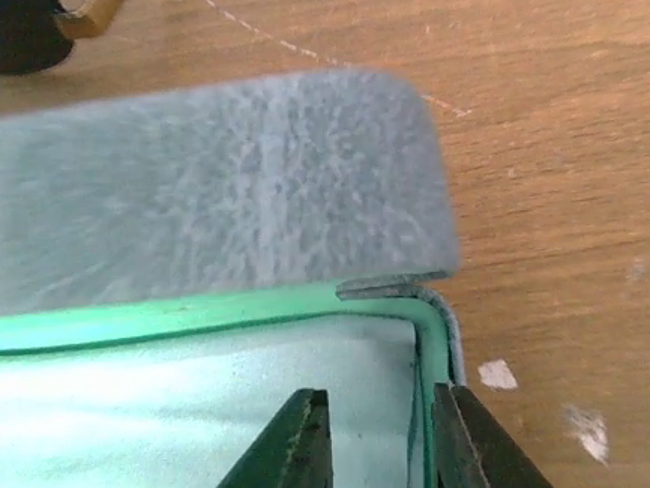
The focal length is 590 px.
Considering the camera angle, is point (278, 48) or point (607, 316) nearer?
point (607, 316)

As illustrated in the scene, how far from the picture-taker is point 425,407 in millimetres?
115

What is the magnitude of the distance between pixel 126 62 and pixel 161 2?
0.055 ft

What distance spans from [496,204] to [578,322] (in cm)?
2.9

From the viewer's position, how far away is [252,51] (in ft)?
0.447

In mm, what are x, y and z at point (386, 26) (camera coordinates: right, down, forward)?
(14, -49, 130)

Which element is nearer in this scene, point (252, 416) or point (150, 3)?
point (252, 416)

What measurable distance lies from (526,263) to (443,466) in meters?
0.047

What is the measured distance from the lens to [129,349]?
0.428 ft

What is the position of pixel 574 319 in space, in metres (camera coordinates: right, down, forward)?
(0.050, 0.015, 0.113)

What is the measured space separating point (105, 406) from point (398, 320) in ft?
0.213

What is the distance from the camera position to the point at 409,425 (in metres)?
0.116

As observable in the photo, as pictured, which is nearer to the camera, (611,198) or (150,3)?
(611,198)

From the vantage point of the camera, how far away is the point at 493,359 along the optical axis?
0.381ft

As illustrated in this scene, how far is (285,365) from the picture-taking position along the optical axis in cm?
12.3

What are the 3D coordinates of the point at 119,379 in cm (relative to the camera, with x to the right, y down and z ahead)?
(-4.3, 2.9, 13.0)

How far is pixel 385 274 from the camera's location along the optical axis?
0.363ft

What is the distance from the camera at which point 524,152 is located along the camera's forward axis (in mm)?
119

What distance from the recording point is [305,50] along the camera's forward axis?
13.3cm

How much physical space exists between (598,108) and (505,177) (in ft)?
0.080
